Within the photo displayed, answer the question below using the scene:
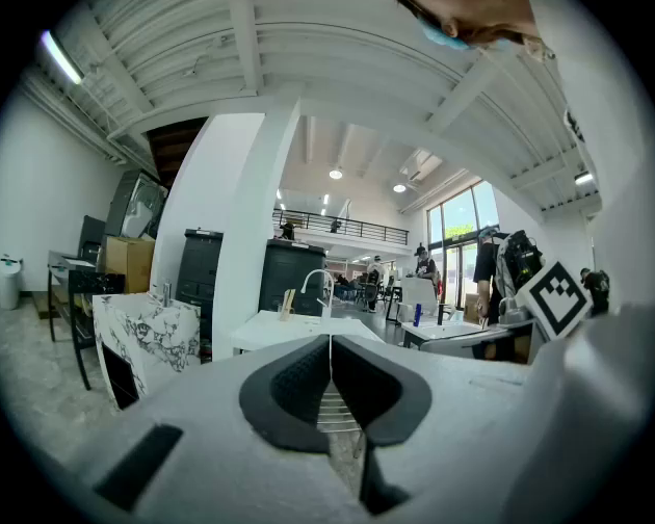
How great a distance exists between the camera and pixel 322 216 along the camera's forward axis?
21.322 ft

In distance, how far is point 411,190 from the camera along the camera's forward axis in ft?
20.887

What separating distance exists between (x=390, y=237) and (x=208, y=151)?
275.53 inches

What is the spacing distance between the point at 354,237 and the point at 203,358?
20.514 feet

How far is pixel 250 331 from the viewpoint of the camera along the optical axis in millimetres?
685

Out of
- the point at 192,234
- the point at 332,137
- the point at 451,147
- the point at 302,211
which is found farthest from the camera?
the point at 302,211

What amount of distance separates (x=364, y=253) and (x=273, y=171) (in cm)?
596.6

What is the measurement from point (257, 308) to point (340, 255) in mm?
5488

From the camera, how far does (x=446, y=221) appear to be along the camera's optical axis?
522.7 cm

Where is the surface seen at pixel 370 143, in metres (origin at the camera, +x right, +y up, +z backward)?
(1.557, 4.298, -4.770)

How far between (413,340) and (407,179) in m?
6.916

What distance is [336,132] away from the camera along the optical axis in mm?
4650

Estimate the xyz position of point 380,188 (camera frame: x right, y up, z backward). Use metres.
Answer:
(2.439, 3.420, -6.675)

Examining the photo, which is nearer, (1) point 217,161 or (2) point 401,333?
(1) point 217,161

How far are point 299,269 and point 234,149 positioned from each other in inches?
71.49

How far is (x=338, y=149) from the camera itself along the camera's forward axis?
531.9 cm

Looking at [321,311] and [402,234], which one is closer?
[321,311]

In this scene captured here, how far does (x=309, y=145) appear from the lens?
5140 mm

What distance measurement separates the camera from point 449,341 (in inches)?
5.38

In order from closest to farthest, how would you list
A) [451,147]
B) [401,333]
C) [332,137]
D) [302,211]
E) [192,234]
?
[192,234] → [451,147] → [401,333] → [332,137] → [302,211]

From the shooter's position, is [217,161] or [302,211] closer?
[217,161]

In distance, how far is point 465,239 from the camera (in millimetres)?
4336

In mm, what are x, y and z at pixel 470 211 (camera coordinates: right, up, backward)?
(4934, 1731, -4126)
